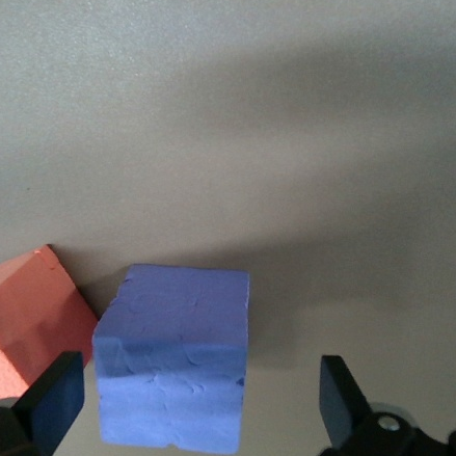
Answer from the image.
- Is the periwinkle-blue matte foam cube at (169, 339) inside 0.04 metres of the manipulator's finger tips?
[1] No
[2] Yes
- [2]
